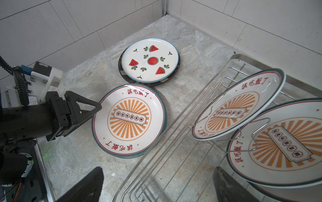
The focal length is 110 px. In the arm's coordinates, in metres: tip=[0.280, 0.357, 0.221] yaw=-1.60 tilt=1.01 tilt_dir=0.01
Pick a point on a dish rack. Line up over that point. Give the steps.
Dish rack: at (174, 126)
Spot straight below the gripper: (159, 178)
Gap right in the image: about 0.046 m
Gap up in the image: about 0.118 m
Image right, in the arm's axes = (cos(yaw), sin(yaw)) = (cos(-1.60), sin(-1.60)) = (-0.029, -1.000)
Image up, in the arm's axes = (-sin(yaw), cos(yaw)) = (1.000, -0.029)
Move = gap right * image right + gap up * image up = 0.046 * (-0.029, -1.000) + 0.118 * (1.000, -0.029) = (0.117, -0.049) m
New position = tip + move = (0.280, 0.357) + (0.117, -0.049) = (0.397, 0.308) m
Length of the move = sqrt(0.117^2 + (-0.049)^2) = 0.127 m
Lined up before the move (within 0.02 m)? 0.127 >= 0.02, so no
